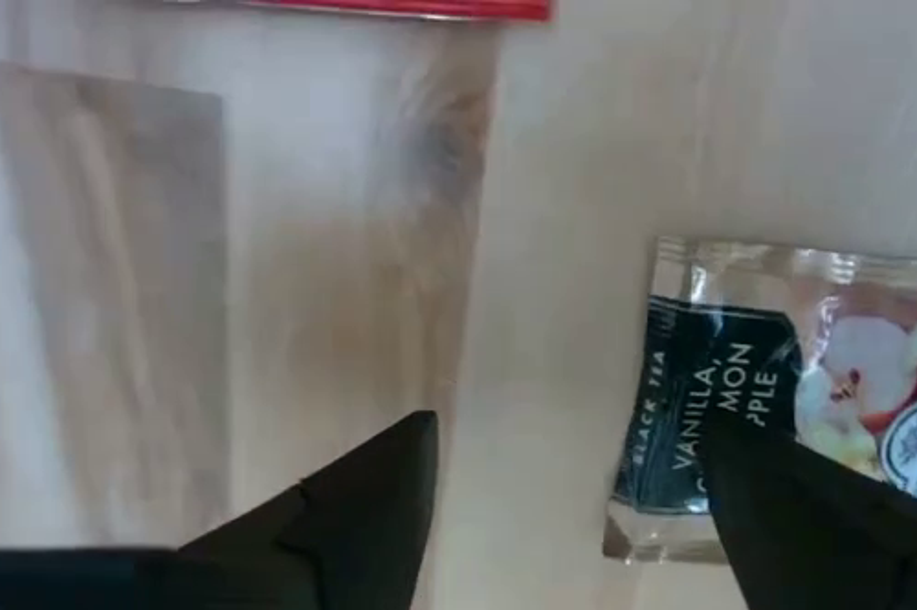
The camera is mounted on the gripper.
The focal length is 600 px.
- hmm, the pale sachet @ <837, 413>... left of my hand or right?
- For the pale sachet @ <837, 413>, it's right.
